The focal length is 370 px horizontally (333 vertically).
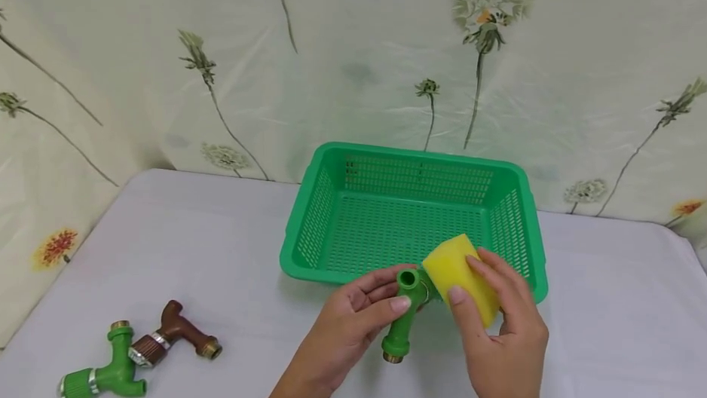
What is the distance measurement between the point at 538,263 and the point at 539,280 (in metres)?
0.026

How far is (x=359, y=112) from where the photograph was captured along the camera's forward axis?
0.559 metres

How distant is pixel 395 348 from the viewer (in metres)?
0.358

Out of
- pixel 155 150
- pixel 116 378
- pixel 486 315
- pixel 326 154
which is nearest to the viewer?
pixel 486 315

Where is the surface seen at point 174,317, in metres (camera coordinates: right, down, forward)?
(-0.238, 0.176, 0.529)

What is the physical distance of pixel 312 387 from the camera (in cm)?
34.9

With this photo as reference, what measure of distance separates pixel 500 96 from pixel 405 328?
1.151 feet

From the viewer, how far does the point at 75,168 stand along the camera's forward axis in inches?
22.15

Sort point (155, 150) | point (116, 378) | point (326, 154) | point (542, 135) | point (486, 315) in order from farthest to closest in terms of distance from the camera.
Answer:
1. point (155, 150)
2. point (326, 154)
3. point (542, 135)
4. point (116, 378)
5. point (486, 315)

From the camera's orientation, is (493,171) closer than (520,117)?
No

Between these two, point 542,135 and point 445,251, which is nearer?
point 445,251

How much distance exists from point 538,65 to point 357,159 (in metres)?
0.312

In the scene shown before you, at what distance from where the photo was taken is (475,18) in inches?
15.98

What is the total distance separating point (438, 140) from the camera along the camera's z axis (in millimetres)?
585

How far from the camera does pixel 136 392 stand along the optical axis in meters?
0.473

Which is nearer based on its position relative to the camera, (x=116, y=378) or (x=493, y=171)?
(x=116, y=378)

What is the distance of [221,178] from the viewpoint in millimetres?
708

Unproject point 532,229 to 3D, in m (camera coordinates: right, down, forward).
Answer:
(0.255, 0.049, 0.512)

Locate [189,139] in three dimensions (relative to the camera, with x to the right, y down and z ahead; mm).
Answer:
(-264, -107, 624)

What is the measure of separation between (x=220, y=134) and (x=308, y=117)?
0.145m

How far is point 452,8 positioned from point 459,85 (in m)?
0.113

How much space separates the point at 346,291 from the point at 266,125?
327mm

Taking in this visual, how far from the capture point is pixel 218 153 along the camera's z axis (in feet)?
2.093
